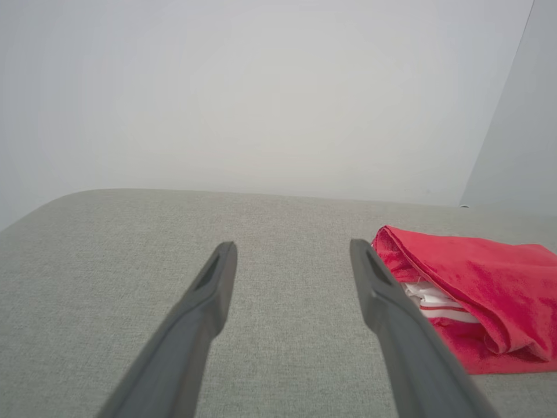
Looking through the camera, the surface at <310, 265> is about 33.9cm away.
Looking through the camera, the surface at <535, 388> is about 22.1cm away.
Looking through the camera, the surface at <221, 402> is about 21.5cm away.
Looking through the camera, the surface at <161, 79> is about 61.1cm away.
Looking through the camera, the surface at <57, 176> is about 71.5cm away.
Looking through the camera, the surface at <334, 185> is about 72.9cm away.
